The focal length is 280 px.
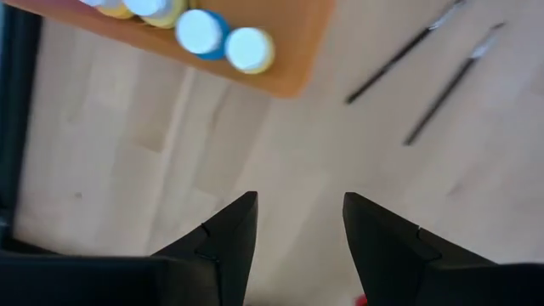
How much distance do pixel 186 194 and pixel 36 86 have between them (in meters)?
0.197

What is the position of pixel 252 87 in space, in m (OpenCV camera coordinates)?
(-0.022, -0.071, 0.283)

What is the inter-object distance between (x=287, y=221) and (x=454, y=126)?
0.707 feet

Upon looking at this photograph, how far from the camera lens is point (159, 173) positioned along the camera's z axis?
322 millimetres

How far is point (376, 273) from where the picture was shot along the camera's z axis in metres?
0.078

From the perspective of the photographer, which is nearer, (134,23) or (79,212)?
(134,23)

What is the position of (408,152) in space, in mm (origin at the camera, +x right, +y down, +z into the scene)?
(150, -4, 306)

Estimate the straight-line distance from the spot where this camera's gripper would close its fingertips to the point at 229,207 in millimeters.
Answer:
33

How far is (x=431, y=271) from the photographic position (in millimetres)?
55

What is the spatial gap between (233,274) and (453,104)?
0.308 meters

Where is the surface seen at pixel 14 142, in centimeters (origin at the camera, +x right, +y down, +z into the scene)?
(-28.9, -1.5, 30.2)

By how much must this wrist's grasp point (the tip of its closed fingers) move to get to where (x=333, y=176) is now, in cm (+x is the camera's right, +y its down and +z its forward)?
(5.8, 0.5, 20.8)

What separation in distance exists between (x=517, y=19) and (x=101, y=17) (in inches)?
14.58

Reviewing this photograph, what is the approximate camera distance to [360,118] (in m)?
0.296

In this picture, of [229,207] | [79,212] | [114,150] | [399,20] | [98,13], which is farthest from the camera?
[79,212]

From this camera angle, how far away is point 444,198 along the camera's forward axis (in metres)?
0.323

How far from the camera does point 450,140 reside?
0.301m

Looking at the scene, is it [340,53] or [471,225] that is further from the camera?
[471,225]

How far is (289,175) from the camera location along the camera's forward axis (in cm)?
31.9

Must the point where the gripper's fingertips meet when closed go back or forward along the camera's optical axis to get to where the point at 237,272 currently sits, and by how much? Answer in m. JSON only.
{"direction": "back", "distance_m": 0.035}

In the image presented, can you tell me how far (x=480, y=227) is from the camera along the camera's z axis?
0.334 m

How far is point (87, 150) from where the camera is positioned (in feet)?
1.032

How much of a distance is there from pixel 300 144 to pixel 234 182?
8.9 centimetres

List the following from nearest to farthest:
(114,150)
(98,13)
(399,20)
(98,13) < (399,20) < (114,150)

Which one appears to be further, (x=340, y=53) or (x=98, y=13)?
(x=340, y=53)

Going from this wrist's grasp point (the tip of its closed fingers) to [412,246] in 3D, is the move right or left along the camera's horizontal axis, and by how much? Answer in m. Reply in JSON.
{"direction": "right", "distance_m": 0.022}

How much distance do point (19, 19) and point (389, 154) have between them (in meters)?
0.397
